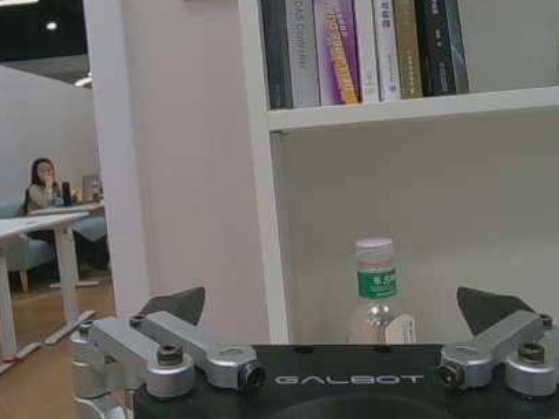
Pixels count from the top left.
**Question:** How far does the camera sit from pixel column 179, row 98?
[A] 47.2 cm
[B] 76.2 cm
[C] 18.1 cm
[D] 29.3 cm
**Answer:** [B] 76.2 cm

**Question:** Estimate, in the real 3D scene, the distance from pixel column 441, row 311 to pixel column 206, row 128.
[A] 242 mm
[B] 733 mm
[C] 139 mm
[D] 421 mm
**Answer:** [D] 421 mm

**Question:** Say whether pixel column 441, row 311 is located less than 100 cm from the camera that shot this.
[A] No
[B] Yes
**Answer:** [B] Yes

